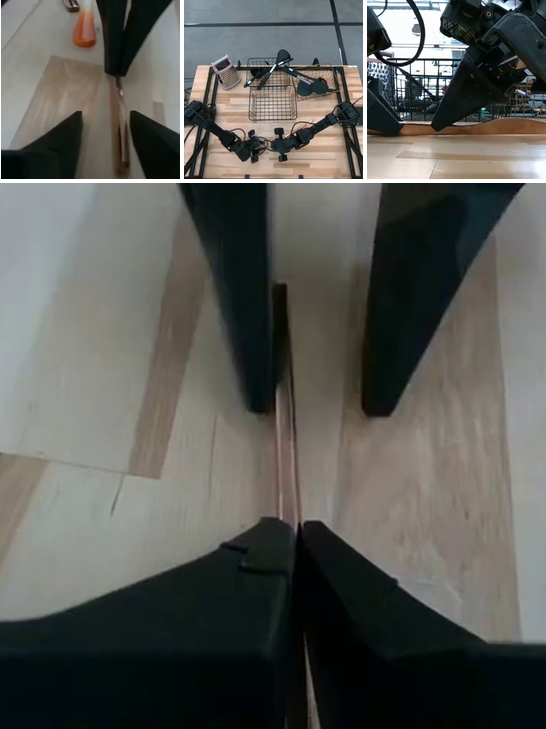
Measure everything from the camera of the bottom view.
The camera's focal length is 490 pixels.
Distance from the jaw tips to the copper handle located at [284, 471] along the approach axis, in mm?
7

